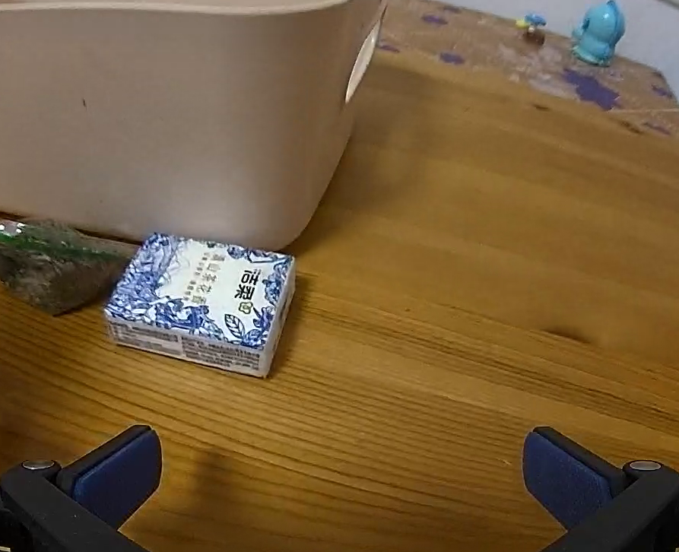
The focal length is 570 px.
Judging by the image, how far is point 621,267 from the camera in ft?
0.878

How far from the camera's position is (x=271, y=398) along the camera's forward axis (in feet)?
0.631

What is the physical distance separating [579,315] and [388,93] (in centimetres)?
20.5

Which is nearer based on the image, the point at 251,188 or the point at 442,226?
the point at 251,188

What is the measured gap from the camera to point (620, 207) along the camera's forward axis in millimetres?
308

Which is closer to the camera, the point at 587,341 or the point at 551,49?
the point at 587,341

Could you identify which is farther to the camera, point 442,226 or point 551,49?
point 551,49

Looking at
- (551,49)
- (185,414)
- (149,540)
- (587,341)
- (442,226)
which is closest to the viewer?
(149,540)

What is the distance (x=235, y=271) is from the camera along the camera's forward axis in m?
0.203

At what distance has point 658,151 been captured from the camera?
0.375m

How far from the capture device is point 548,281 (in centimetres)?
25.2

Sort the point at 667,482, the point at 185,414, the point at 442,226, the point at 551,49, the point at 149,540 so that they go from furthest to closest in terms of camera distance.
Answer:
the point at 551,49, the point at 442,226, the point at 185,414, the point at 149,540, the point at 667,482

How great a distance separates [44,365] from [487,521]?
0.166m

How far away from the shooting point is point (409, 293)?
0.236 m

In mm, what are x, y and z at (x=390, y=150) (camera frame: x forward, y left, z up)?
(315, -28, 71)

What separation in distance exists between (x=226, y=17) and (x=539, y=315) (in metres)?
0.173

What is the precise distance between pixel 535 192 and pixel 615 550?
0.266 m

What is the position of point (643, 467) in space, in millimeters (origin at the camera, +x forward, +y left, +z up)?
(86, -54, -34)

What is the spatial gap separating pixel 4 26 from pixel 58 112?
0.038 meters

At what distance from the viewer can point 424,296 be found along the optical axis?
0.774ft

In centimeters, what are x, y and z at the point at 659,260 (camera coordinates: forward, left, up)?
(27.6, -17.5, 1.0)

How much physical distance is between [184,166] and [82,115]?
0.137 feet

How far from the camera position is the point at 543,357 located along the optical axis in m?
0.218
